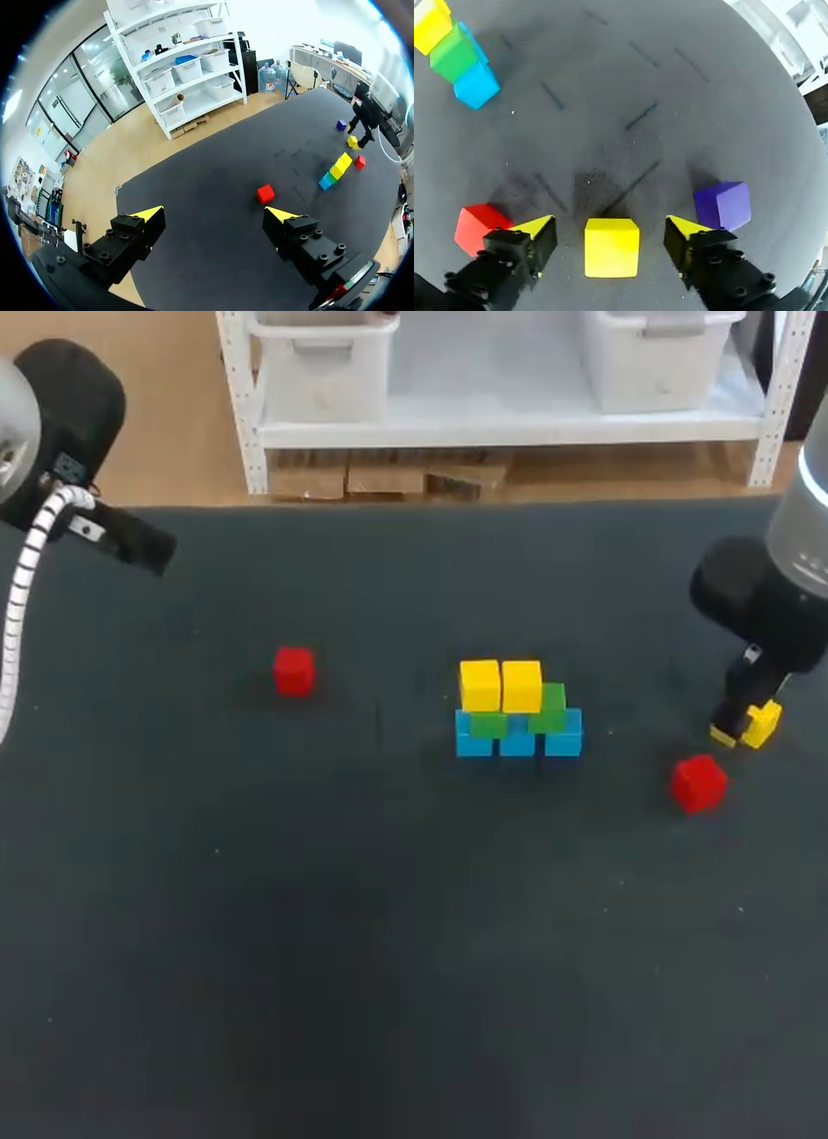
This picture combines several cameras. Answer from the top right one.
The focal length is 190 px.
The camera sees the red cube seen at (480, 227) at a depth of 3.3 in.
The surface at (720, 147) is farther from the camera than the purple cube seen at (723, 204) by 1.5 in.
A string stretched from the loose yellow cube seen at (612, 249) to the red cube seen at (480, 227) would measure 3.2 in.
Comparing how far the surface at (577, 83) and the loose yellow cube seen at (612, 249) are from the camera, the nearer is the loose yellow cube seen at (612, 249).
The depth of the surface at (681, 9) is 6.3 in.
